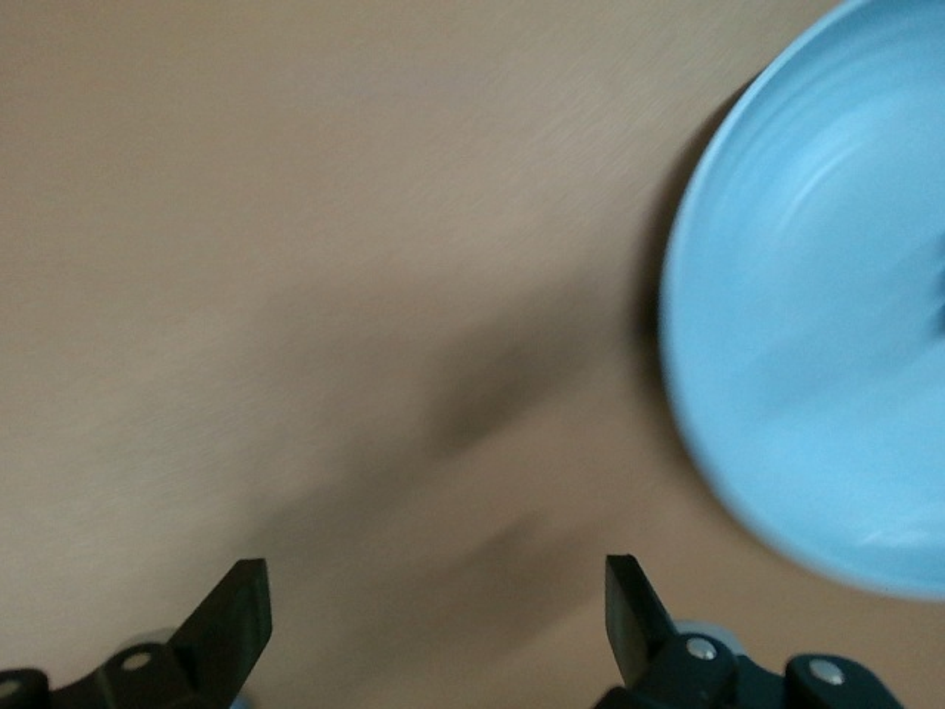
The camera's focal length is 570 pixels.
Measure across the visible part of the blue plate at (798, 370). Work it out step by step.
Real size: about 16.3 cm
Edge pixels: (802, 34), (802, 562)
Size in pixels = 562 - 34 = 528 px
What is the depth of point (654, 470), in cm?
21.1
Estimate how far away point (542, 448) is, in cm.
21.1
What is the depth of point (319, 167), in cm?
19.6
